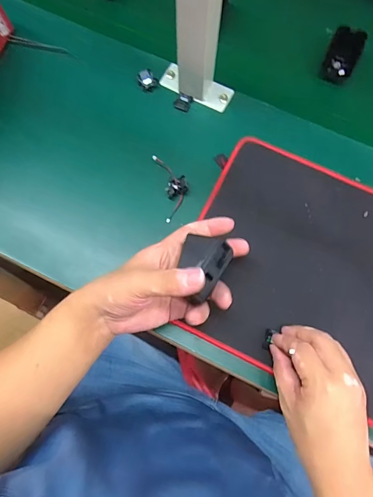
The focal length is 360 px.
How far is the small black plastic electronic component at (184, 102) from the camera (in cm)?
49.9
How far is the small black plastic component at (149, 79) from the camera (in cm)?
50.0
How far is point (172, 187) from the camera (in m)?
0.461
